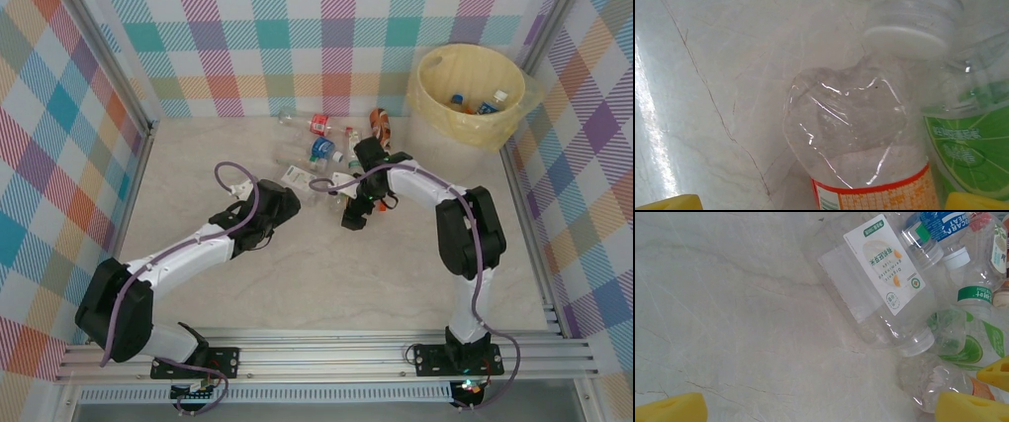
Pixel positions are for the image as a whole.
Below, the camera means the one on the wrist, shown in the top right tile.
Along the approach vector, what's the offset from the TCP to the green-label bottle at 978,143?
About 1.1 cm along the axis.
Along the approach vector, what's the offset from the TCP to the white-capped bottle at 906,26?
About 3.7 cm along the axis.
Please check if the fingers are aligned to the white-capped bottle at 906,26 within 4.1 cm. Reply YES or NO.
NO.
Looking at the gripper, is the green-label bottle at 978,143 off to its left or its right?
Right!
